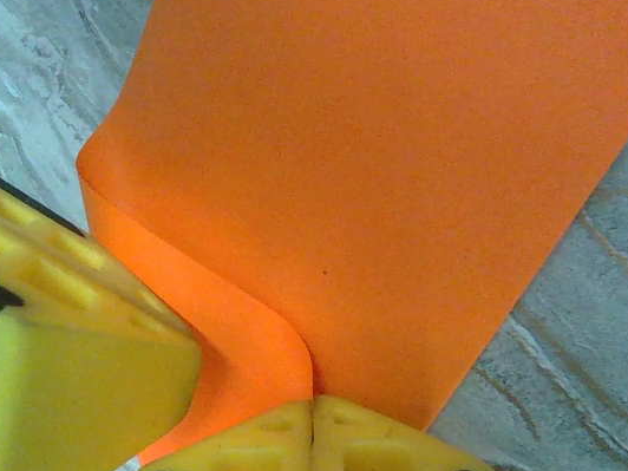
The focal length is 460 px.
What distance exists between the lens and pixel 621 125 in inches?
2.79

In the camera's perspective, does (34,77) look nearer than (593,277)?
No

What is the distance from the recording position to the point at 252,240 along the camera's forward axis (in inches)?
3.92

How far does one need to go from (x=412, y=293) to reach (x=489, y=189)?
23 mm

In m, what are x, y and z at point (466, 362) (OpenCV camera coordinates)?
(0.027, 0.023, 0.082)

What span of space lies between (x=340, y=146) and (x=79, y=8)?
0.269ft

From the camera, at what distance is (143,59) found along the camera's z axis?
110 mm

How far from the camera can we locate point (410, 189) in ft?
0.278

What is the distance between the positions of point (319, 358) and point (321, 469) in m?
0.031

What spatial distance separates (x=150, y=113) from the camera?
0.110m

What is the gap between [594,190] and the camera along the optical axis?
2.87 inches

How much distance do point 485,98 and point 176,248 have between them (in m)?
0.073

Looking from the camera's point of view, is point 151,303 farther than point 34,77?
No

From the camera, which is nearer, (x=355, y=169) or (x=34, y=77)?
(x=355, y=169)

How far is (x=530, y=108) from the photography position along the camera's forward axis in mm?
76

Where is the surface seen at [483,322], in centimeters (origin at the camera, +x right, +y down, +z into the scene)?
(3.0, 1.5, 8.1)

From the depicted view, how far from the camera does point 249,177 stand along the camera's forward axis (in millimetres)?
99

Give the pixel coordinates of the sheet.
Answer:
[400,141]
